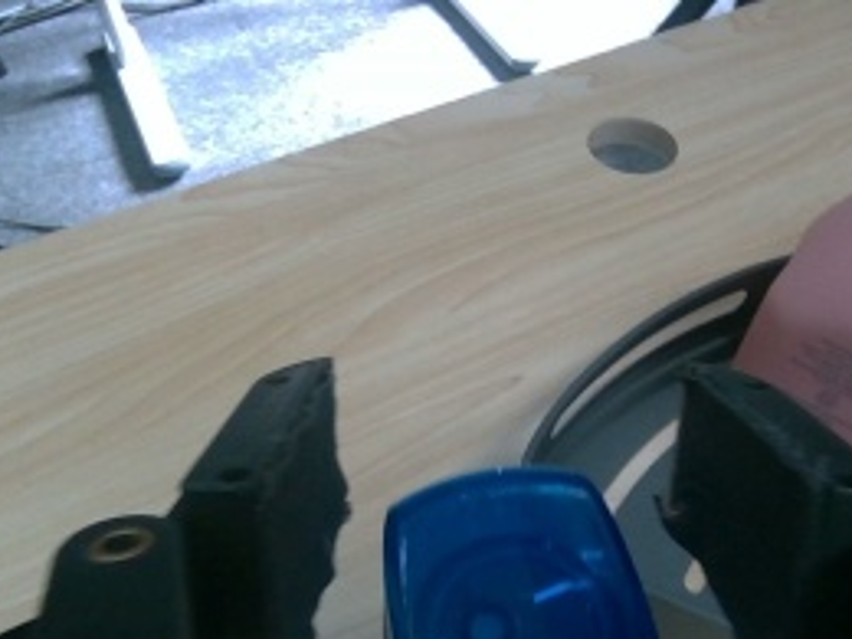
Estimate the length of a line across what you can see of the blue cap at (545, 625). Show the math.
Physical size ≈ 3.4 cm
Edge pixels: (389, 631), (651, 622)
Size in pixels = √((651 − 389)² + (631 − 622)²) = 262 px
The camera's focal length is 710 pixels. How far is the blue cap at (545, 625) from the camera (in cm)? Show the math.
Distance = focal length × physical size ÷ size in pixels = 710 × 3.4 ÷ 262 = 9.2 cm
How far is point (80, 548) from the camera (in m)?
0.07
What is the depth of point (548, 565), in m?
0.10
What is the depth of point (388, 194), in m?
0.38
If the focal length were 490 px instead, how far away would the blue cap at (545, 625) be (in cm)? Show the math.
Distance = focal length × physical size ÷ size in pixels = 490 × 3.4 ÷ 262 = 6.4 cm
